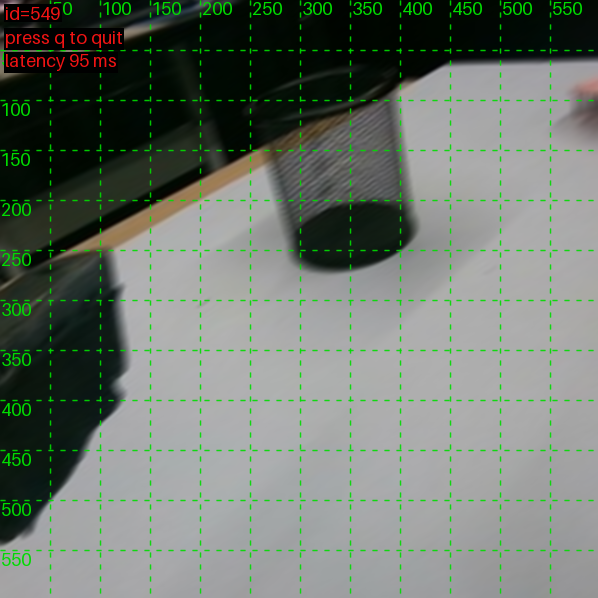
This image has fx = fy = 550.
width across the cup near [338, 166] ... 7.6 centimeters.
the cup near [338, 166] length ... 12.7 centimeters.
